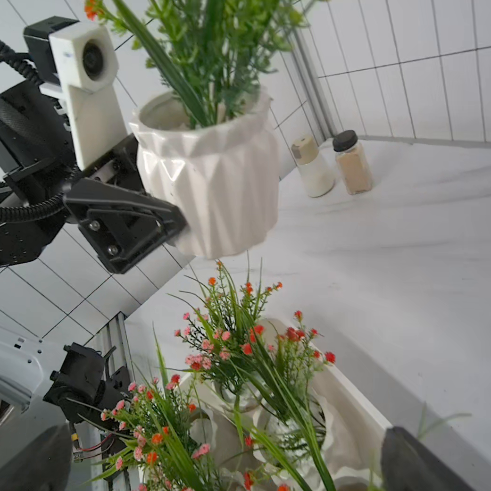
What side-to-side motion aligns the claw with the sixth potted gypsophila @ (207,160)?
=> Left 1.1 centimetres.
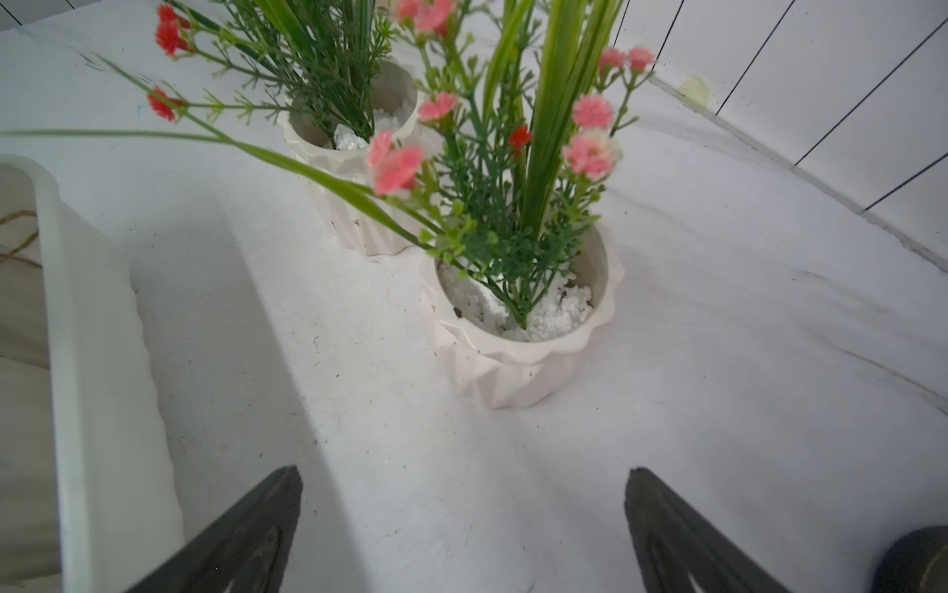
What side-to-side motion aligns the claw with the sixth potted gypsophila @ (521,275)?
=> Right 2.2 centimetres.
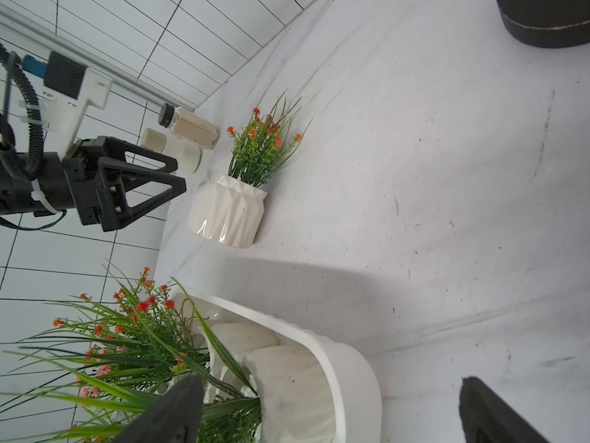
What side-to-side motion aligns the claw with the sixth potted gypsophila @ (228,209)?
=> Left 14.0 centimetres.
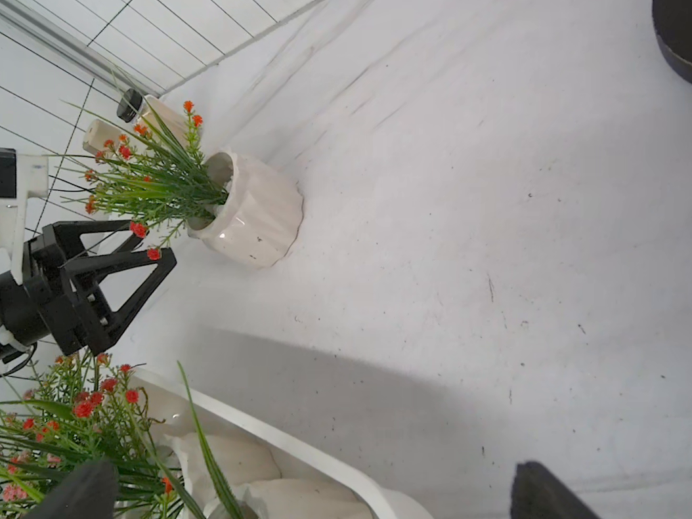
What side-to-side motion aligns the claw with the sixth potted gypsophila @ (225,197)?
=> Left 8.0 centimetres.
